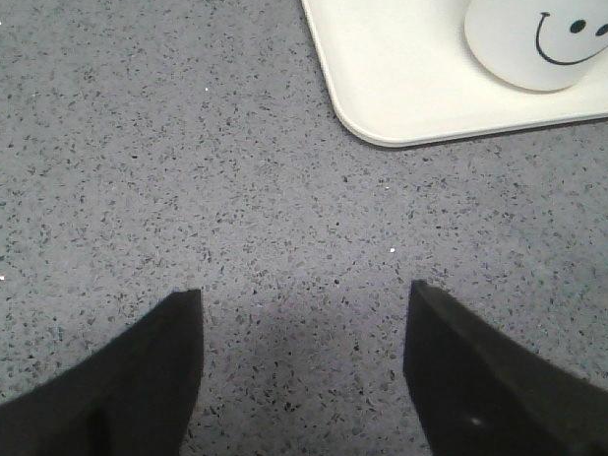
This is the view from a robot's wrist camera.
depth of pixel column 386, row 254
[A] 43.3in [B] 16.2in [C] 9.9in [D] 26.5in
Answer: C
depth of pixel column 127, row 50
[A] 11.4in [B] 5.2in
Answer: A
depth of pixel column 279, row 91
[A] 6.5in [B] 20.0in [C] 11.4in
Answer: C
depth of pixel column 463, row 51
[A] 31.1in [B] 12.5in [C] 19.7in
Answer: B
depth of pixel column 178, row 266
[A] 2.4in [B] 18.5in [C] 9.4in [D] 4.8in
Answer: C
